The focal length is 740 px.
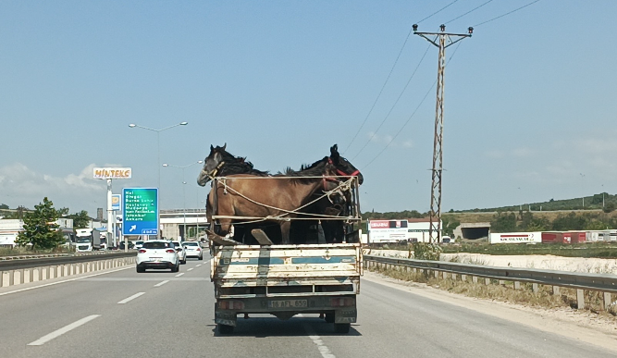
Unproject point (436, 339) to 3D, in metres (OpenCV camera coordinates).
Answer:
(1.89, 2.39, 10.96)

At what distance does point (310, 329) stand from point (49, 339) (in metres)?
4.10

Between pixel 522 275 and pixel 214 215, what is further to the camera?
pixel 522 275

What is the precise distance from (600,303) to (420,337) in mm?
6272

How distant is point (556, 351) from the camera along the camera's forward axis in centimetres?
1001

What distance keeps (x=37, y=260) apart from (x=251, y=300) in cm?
2637

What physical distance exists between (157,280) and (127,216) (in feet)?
96.7

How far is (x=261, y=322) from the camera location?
1343 cm

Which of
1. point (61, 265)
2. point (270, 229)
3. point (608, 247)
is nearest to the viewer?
point (270, 229)

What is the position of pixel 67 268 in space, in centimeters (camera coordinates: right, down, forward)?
(-1160, 431, 3537)

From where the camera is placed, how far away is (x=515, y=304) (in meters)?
18.2

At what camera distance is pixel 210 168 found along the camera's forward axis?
11829 millimetres

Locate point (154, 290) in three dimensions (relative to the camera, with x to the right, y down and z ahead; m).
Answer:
(-4.60, 3.33, 22.09)

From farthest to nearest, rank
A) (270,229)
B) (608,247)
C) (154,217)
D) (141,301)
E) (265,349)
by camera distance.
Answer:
1. (608,247)
2. (154,217)
3. (141,301)
4. (270,229)
5. (265,349)

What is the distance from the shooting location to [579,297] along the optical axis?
51.3ft

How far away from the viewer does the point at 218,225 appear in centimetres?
1147

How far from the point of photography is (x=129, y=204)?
185ft

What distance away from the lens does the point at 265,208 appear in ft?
37.3

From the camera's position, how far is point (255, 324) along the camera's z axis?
13081 mm

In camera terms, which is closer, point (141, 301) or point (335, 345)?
point (335, 345)

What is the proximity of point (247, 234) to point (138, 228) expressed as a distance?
45837mm

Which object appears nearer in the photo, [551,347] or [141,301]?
[551,347]

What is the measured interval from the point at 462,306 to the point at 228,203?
8467mm
